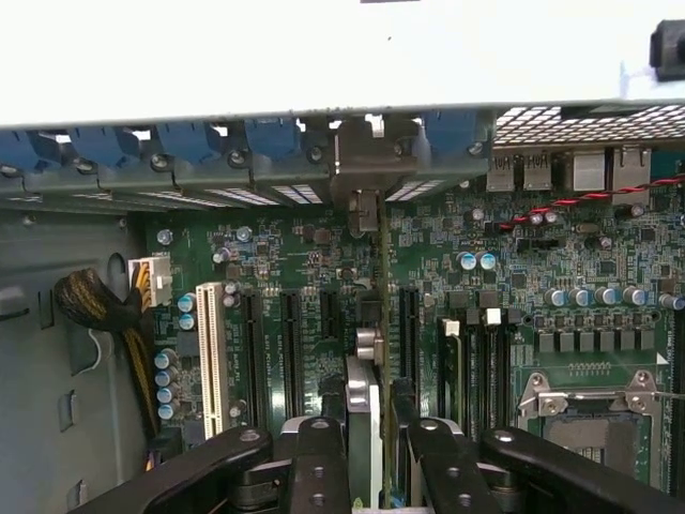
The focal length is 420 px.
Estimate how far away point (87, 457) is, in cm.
17.7
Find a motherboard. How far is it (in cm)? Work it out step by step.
Pixel: (562, 300)
Opposite edges: (154, 320), (676, 338)
Size in the image = sqrt((676 - 154)^2 + (338 - 320)^2) = 522 px
Real size: about 27.5 cm
Depth = focal length * real size / size in the image = 420 * 27.5 / 522 = 22.1 cm
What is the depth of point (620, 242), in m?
0.217
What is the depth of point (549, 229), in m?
0.216
